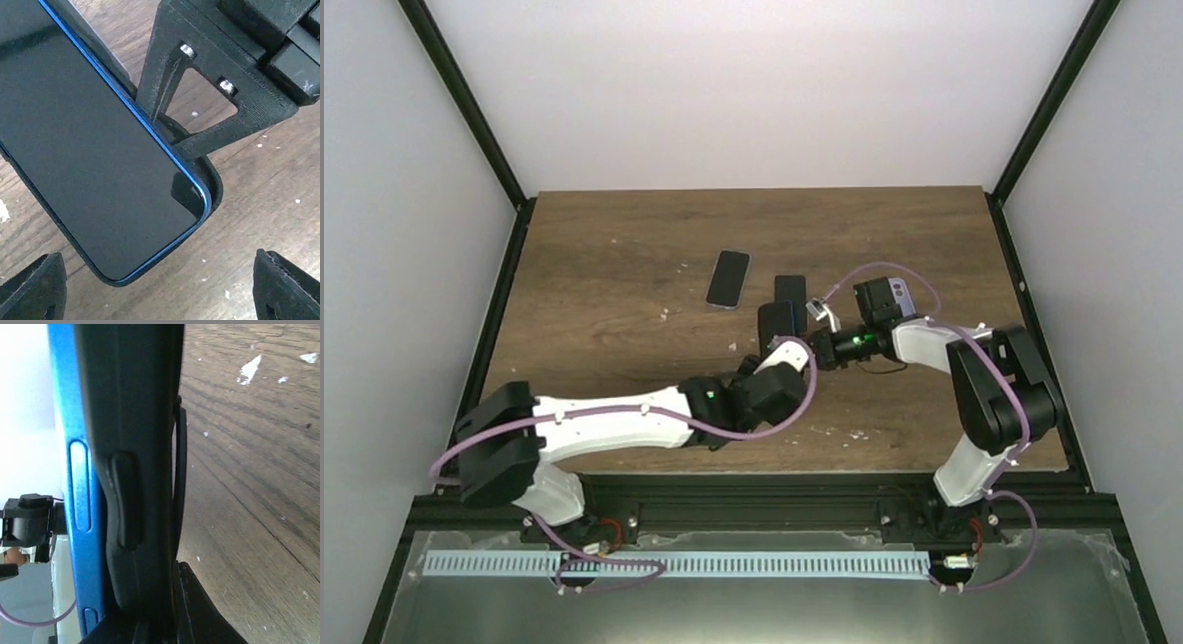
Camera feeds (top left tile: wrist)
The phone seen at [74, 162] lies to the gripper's left.
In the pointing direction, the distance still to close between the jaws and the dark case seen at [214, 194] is 5.3 centimeters.
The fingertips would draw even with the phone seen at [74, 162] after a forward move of 6.5 centimeters.
